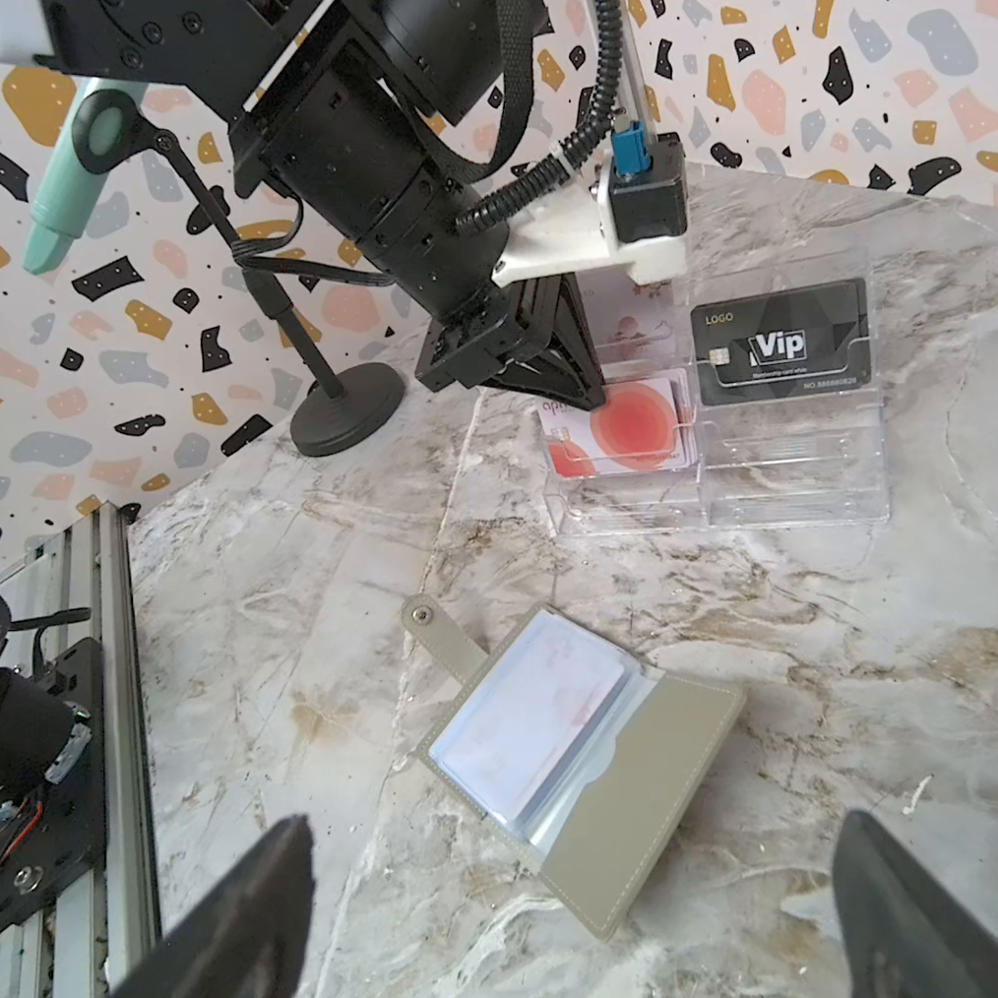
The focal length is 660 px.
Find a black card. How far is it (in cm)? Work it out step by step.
Location: (780, 343)
Edge pixels: (696, 355), (869, 330)
Apparent span = √((869 - 696)² + (355 - 330)²) = 175 px
Real span ≈ 9.2 cm
Depth = focal length · real span / apparent span = 660 · 9.2 / 175 = 34.7 cm
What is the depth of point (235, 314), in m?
0.691
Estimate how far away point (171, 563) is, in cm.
57.2
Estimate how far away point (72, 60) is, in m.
0.223
